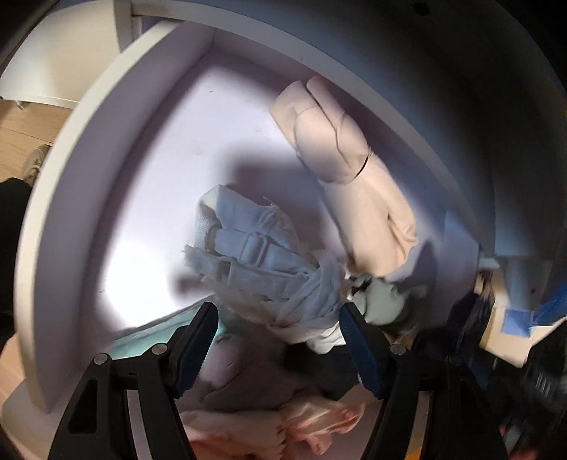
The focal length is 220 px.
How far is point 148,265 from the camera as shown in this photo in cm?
15.9

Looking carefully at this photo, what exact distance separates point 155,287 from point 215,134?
15.1 centimetres

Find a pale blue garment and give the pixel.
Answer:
(255, 255)

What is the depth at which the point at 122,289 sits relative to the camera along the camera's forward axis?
0.482ft

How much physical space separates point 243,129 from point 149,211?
0.396ft

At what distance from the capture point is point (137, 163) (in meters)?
0.152

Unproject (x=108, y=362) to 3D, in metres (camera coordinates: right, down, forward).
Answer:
(-0.067, 0.046, 0.057)

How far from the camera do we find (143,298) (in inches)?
6.10

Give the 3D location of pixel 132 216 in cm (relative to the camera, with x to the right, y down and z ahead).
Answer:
(-12.5, -2.5, 15.4)

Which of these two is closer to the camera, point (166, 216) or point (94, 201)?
point (94, 201)

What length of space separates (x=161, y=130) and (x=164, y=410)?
0.208m

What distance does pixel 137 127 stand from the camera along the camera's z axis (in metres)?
0.131

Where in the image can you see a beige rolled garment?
[351, 166]

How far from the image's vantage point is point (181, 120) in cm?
17.0

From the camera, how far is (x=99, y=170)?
4.00 inches

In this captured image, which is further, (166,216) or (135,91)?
(166,216)

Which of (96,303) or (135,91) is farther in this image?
(96,303)

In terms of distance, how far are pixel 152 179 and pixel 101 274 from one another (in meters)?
0.093

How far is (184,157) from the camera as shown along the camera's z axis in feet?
0.578
